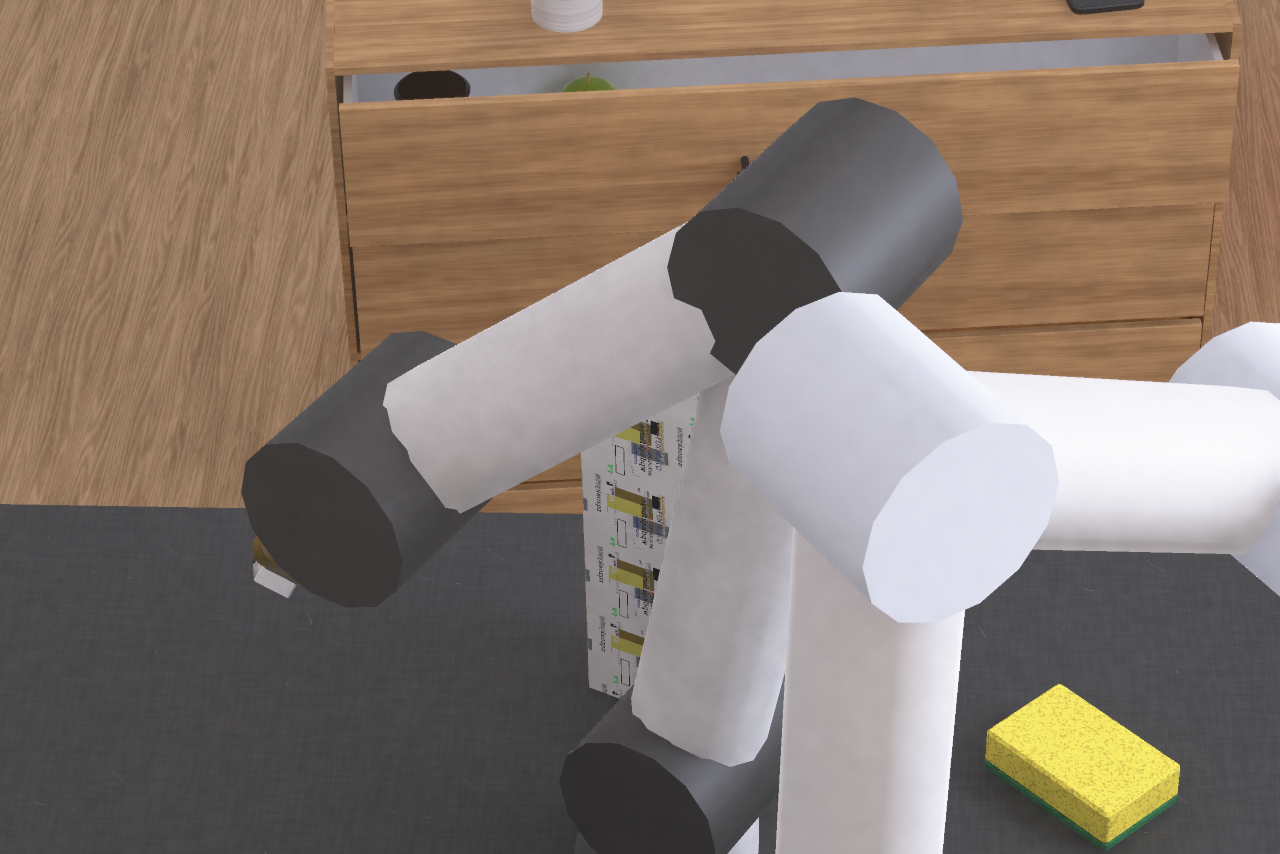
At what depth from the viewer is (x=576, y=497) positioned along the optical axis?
3.693 meters

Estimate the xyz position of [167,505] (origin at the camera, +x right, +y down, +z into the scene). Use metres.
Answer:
(-0.519, 0.086, 3.935)

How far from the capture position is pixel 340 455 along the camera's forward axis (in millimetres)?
1891

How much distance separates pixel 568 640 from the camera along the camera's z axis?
7.771 feet

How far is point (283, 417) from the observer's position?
4.055 meters

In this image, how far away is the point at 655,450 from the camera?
2.176 metres

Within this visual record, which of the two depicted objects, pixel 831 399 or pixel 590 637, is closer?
pixel 831 399

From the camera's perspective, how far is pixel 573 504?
3699mm

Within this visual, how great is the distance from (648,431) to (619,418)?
29.5cm

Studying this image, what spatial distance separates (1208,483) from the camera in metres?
1.711

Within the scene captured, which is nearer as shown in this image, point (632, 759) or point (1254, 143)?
point (632, 759)

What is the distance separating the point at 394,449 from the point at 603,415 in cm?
11.8

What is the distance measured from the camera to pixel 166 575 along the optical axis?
242.7 cm

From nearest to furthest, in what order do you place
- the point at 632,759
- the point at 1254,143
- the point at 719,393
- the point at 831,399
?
1. the point at 831,399
2. the point at 719,393
3. the point at 632,759
4. the point at 1254,143

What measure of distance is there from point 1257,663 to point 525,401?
67.8cm

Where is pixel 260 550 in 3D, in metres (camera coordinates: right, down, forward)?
(-0.222, 0.072, 2.097)

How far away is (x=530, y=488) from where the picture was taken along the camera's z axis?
145.11 inches

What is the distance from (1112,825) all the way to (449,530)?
1.650ft

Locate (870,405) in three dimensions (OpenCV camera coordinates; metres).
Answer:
(0.103, -0.010, 1.605)

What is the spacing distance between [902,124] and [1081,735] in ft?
1.826

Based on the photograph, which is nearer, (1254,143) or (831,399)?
(831,399)

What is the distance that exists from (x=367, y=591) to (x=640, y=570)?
0.342 m

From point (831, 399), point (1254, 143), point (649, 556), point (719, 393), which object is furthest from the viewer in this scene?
point (1254, 143)
